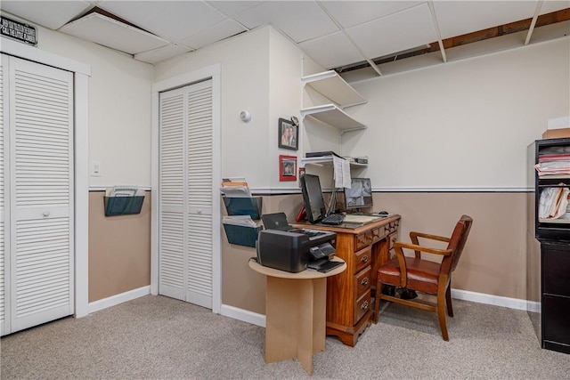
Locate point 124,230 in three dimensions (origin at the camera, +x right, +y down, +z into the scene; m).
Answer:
(-1.64, 0.41, 3.01)

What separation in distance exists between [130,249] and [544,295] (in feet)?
11.9

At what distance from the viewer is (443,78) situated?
314 cm

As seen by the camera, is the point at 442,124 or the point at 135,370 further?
the point at 442,124

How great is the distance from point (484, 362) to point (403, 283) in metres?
0.69

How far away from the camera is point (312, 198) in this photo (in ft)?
8.47

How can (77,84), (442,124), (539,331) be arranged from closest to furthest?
(539,331)
(77,84)
(442,124)

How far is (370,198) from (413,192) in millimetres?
459

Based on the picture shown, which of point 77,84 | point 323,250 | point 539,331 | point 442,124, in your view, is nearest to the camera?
point 323,250

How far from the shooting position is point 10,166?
229 cm

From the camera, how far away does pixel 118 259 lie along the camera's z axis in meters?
2.95

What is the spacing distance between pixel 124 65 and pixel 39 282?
2.14 meters

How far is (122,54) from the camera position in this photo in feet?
9.72

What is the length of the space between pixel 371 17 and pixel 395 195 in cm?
185

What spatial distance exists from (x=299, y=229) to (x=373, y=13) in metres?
1.79

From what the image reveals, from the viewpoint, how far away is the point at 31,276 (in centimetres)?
242

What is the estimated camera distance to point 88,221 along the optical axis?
2.71 metres

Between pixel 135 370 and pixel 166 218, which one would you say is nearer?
pixel 135 370

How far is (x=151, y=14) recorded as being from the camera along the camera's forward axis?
2295 millimetres

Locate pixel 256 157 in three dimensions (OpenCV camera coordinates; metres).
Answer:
(-0.24, -0.28, 2.54)

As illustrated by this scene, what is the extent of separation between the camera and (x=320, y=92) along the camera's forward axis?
3283 mm

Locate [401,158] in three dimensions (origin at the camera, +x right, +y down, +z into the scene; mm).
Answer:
(1319, -354, 3346)

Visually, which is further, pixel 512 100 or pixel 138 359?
pixel 512 100
